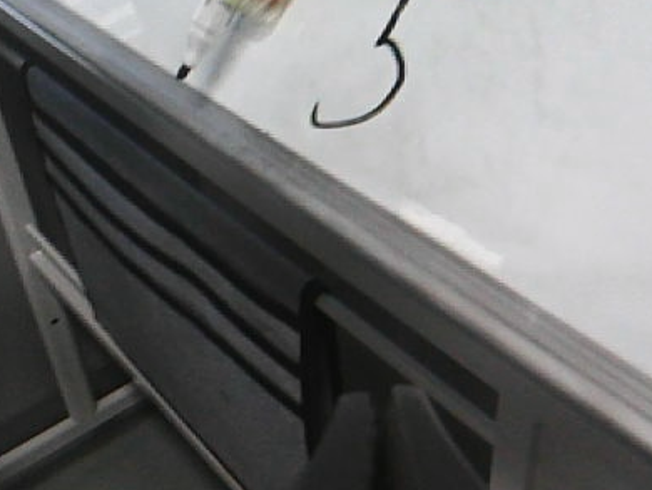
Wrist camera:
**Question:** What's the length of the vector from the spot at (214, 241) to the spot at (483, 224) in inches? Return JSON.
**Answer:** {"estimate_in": 11.6}

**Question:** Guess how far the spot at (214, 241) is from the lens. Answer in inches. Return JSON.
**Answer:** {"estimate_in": 21.9}

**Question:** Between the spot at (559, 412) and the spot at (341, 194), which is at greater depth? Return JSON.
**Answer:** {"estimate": "spot at (341, 194)"}

